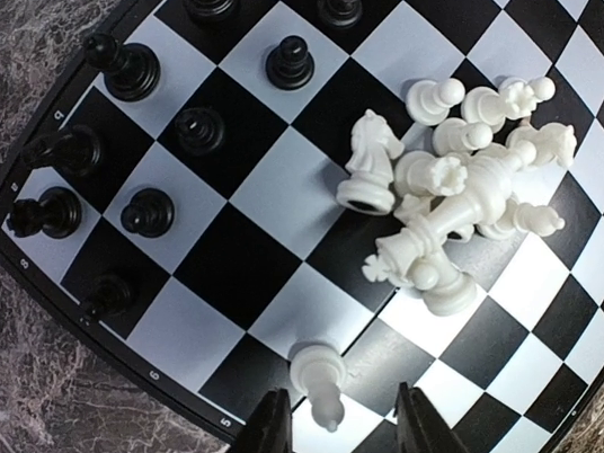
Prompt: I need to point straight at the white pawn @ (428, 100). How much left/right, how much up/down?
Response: Right 28 mm, up 68 mm

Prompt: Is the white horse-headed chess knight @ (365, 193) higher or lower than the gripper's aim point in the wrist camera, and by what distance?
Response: Up 44 mm

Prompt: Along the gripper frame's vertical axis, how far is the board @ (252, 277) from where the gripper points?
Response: Up 14 mm

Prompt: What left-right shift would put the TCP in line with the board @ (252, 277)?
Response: Left 30 mm

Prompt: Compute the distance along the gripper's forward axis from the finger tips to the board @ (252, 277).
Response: Approx. 40 mm

